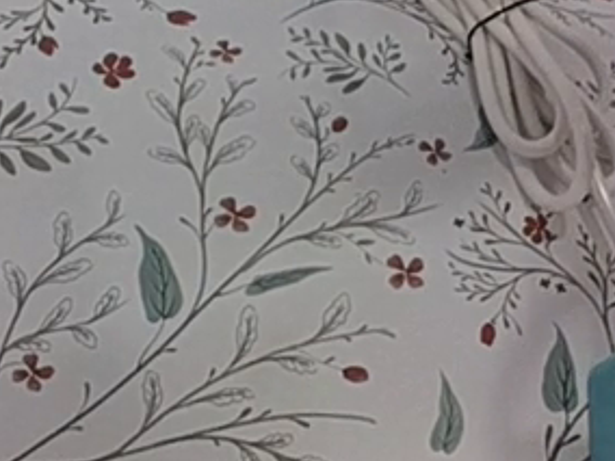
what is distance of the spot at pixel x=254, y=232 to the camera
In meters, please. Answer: 0.253 meters
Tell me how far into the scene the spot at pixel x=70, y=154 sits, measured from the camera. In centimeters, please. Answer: 25.6 centimeters
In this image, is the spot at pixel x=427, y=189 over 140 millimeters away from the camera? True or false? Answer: True
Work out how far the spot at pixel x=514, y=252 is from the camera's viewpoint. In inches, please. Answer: 10.5 inches
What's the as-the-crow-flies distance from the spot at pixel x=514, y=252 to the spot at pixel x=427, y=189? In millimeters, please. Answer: 40 millimeters
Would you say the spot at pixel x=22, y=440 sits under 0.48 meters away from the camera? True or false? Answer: True
